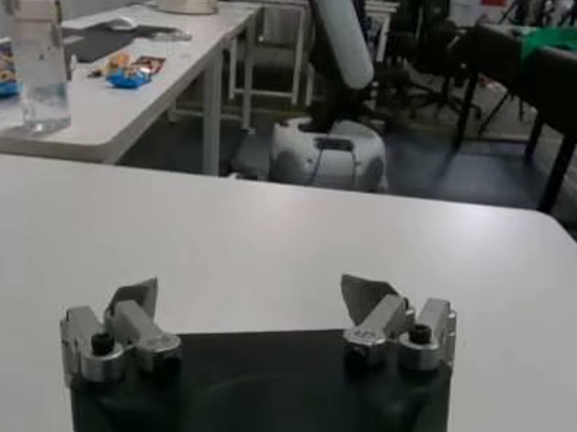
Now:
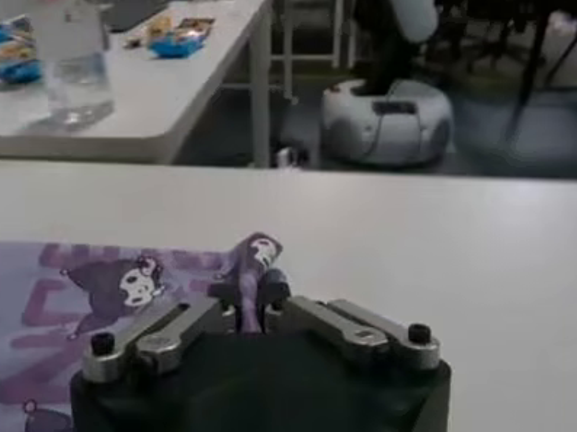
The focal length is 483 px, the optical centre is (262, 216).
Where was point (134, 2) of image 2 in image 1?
[103, 36]
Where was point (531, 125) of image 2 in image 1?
[459, 170]
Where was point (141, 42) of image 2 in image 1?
[102, 73]
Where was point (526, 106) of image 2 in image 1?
[458, 153]
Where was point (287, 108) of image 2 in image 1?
[243, 137]
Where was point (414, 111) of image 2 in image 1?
[351, 148]
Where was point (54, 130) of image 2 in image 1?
[24, 134]
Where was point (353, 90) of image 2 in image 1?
[300, 126]
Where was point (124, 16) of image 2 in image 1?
[92, 48]
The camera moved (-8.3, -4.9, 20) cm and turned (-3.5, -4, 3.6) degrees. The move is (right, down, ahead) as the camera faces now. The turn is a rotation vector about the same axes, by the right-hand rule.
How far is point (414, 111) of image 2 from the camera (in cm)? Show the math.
In image 1: (351, 148)
Lens distortion: small
Corrected for the turn = (351, 148) rotated by (3.5, 4, -3.6) degrees = (382, 110)
Parallax in x = 382 - 414 = -32 px
Pixels from centre = 382 - 262 = 120 px
Depth = (focal length * move right - pixels from centre * move ahead) / parallax = (483 * (-8.3) - 120 * 20) / (-32) = (-4008.9 - 2400) / (-32) = -6408.9 / (-32) = 200.3 cm
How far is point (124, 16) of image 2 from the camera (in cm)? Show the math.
In image 1: (92, 48)
Lens distortion: small
Corrected for the turn = (92, 48) rotated by (3.5, 4, -3.6) degrees = (115, 29)
Parallax in y = 29 - 16 = 13 px
Pixels from centre = 29 - 216 = -187 px
Depth = (focal length * move down - pixels from centre * move ahead) / parallax = (483 * (-4.9) - (-187) * 20) / 13 = (-2366.7 - (-3740)) / 13 = 1373.3 / 13 = 105.6 cm
